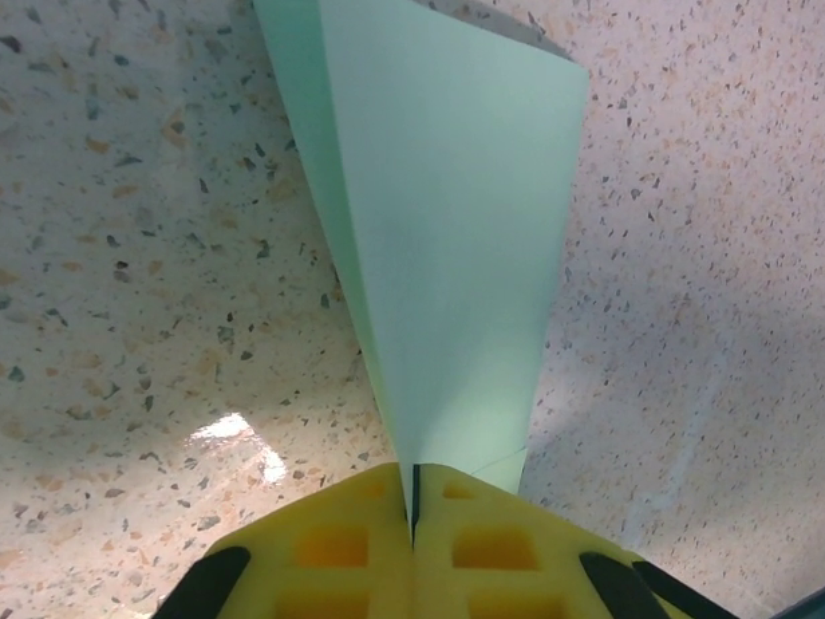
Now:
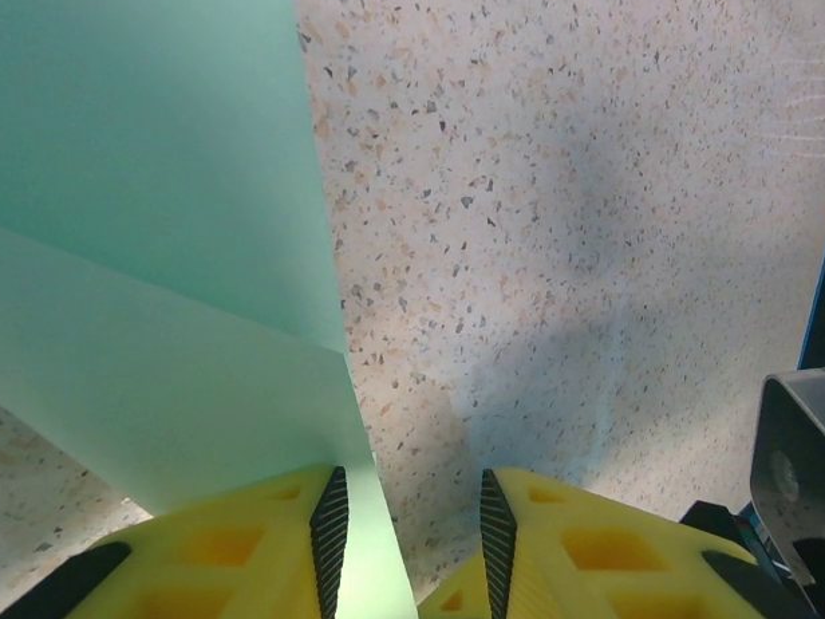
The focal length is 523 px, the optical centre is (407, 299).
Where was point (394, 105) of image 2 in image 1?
[595, 97]
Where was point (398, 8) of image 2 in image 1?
[614, 14]
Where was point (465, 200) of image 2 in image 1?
[634, 192]
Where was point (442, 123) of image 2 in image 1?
[629, 120]
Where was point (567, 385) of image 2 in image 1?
[686, 389]
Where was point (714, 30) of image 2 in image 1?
out of view
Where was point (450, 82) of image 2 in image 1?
[642, 84]
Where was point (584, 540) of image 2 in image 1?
on the gripper
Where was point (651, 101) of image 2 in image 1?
[815, 129]
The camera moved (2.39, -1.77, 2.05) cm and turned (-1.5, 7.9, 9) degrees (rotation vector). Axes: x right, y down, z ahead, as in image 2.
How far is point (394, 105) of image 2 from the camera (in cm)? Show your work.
In image 1: (595, 97)
Lens distortion: small
Without the rotation = (595, 97) rotated by (1.5, -7.9, -9) degrees = (485, 68)
Shift in x = 485 - 394 = 91 px
Pixels from centre = 485 - 407 = 78 px
Depth = (focal length · move right - pixels from centre · move ahead) / shift = (523 · 2.39 - 78 · 2.05) / 91 = (1249.97 - 159.9) / 91 = 1090.07 / 91 = 12.0 cm
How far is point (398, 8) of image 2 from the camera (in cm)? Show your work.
In image 1: (614, 14)
Lens distortion: small
Without the rotation = (614, 14) rotated by (1.5, -7.9, -9) degrees = (491, -16)
Shift in x = 491 - 398 = 93 px
Pixels from centre = 491 - 407 = 84 px
Depth = (focal length · move right - pixels from centre · move ahead) / shift = (523 · 2.39 - 84 · 2.05) / 93 = (1249.97 - 172.2) / 93 = 1077.77 / 93 = 11.6 cm
